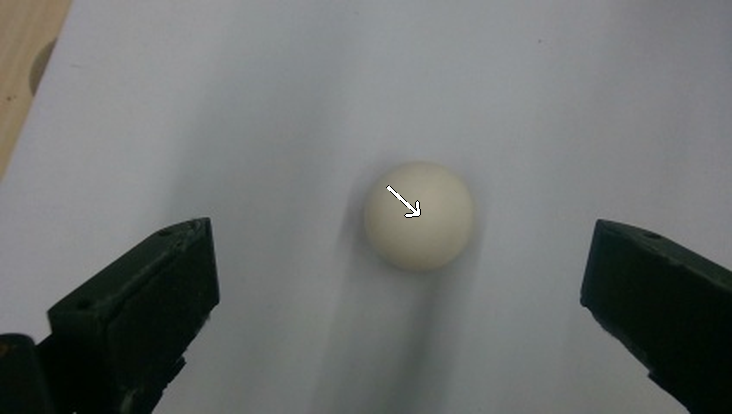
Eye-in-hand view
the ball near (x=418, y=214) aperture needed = 3.9cm
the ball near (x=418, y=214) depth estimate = 12.4cm
